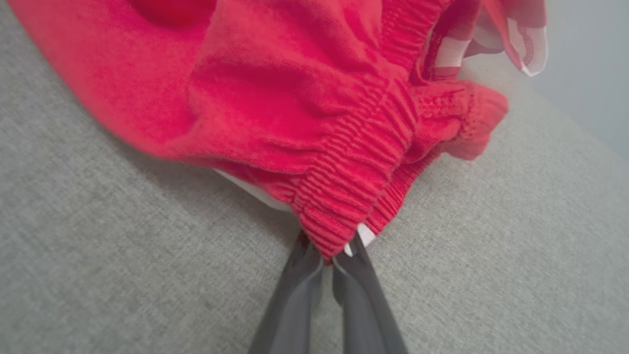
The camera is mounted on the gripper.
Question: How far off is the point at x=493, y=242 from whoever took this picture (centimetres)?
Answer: 12.6 cm.

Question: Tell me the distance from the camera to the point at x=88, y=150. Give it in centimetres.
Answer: 10.6 cm.

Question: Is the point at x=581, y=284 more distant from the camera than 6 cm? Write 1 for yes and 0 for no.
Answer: 1

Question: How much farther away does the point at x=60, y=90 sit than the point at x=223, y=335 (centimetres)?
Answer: 3.5 cm.

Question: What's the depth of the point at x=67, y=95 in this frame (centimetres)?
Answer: 11.8 cm.

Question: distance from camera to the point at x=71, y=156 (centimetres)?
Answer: 10.4 cm.

